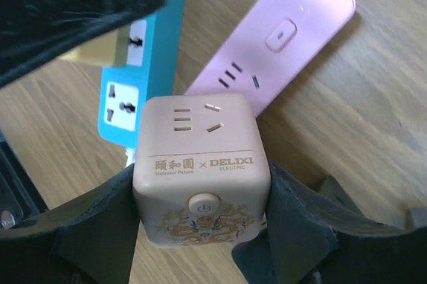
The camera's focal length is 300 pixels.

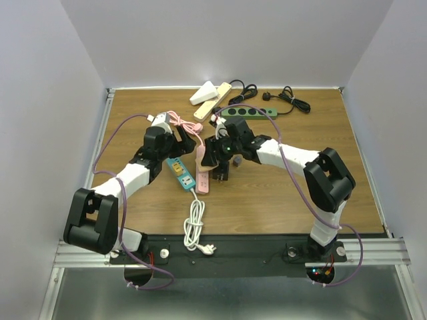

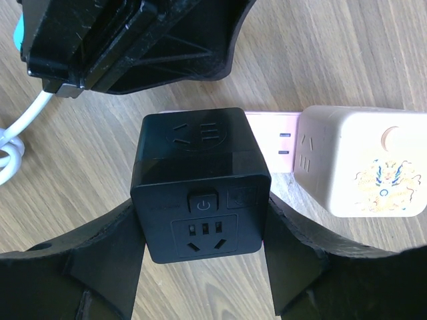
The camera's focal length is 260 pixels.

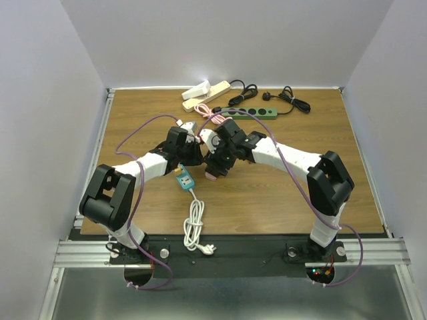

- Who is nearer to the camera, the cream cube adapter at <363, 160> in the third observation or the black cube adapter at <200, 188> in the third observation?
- Of the black cube adapter at <200, 188> in the third observation and the cream cube adapter at <363, 160> in the third observation, the one nearer the lens is the black cube adapter.
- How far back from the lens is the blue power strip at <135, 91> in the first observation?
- From where the picture was taken, the blue power strip at <135, 91> in the first observation is about 8.7 inches away.
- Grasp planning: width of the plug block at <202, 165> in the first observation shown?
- A gripper closing on the plug block at <202, 165> in the first observation shown needs an opening of about 2.1 inches.
